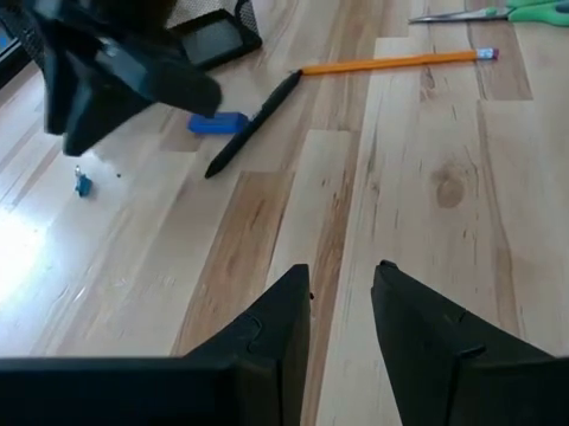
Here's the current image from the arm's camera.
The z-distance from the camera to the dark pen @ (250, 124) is 31.8 cm.
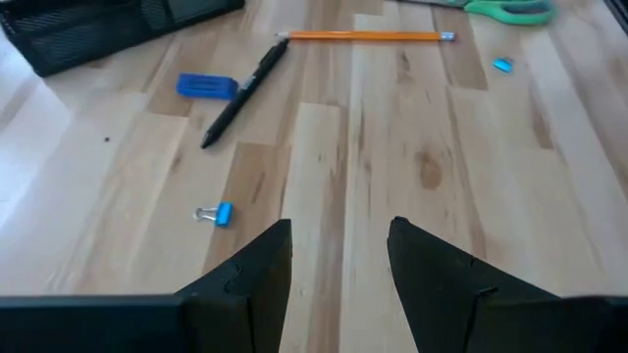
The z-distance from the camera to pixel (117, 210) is 21.1 cm.
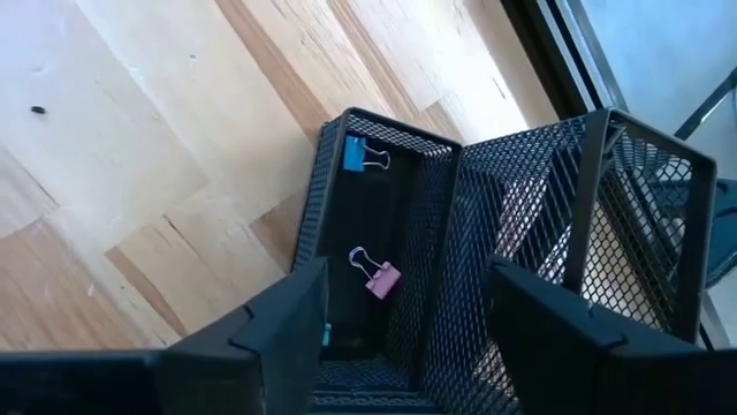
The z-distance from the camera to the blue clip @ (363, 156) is 17.5 cm.
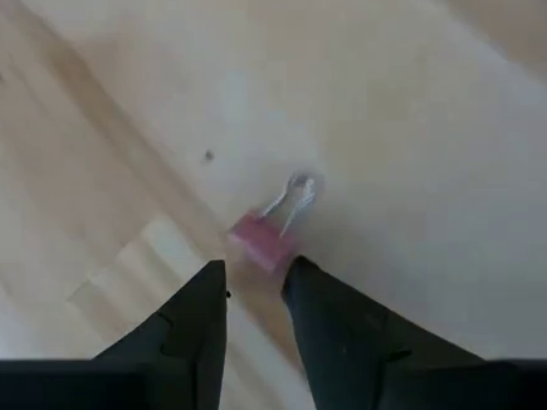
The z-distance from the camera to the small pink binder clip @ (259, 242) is 10.2 cm.
